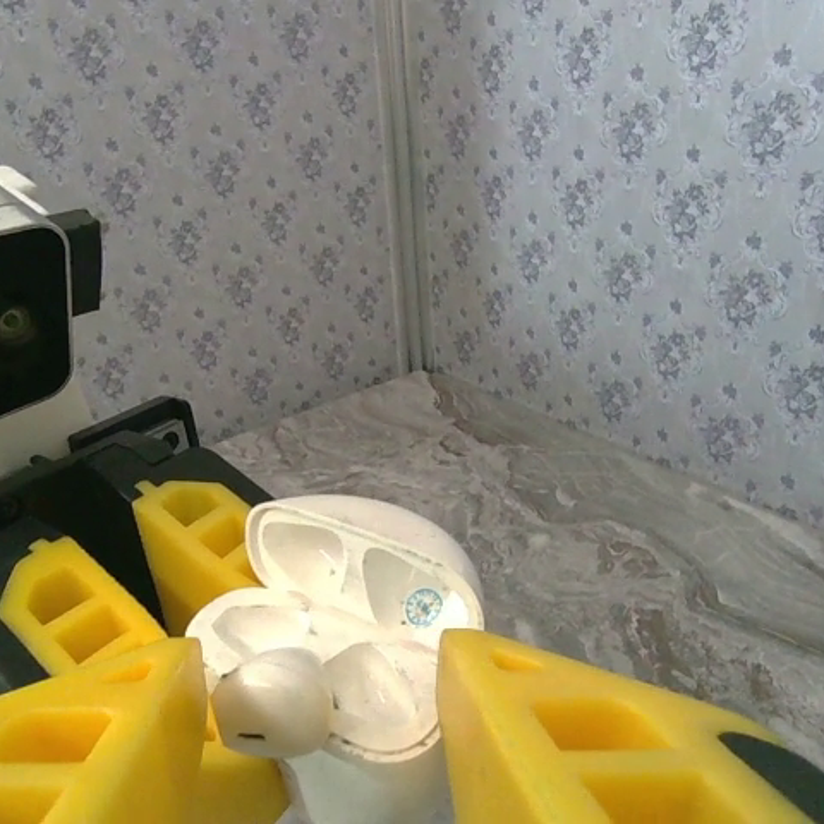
Sweeping upward from the bottom border of the picture, would the lid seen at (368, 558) be reached before the earbud seen at (272, 704)?
no
To crop the lid out of the photo while keeping the earbud seen at (272, 704), which edge should you trim from: top or bottom?
top
